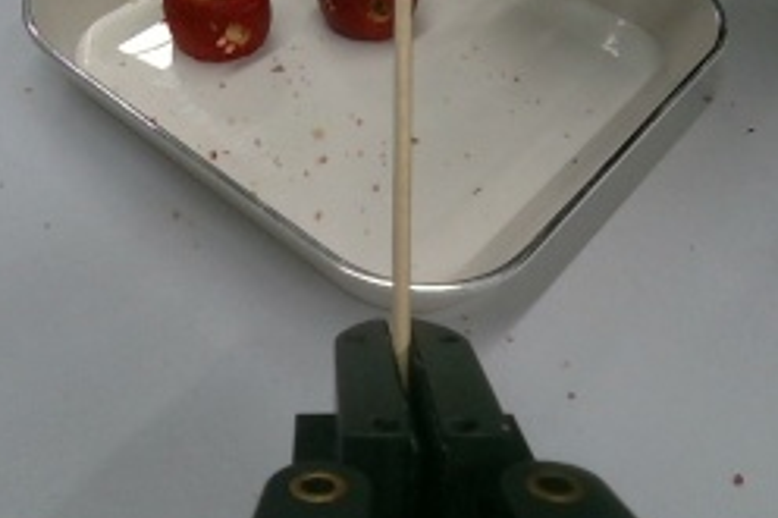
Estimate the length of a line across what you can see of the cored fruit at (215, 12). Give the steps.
Real size ~ 2.8 cm
Opposite edges: (164, 12), (271, 12)
Apparent size = 271 - 164 = 107 px
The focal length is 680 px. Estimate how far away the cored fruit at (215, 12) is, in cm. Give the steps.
Distance from the camera = focal length * real size / apparent size = 680 * 2.8 / 107 = 17.8 cm
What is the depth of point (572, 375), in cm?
14.9
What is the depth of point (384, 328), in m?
0.100
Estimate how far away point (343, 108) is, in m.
0.182
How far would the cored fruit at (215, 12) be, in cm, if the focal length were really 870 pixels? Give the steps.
Distance from the camera = focal length * real size / apparent size = 870 * 2.8 / 107 = 22.8 cm
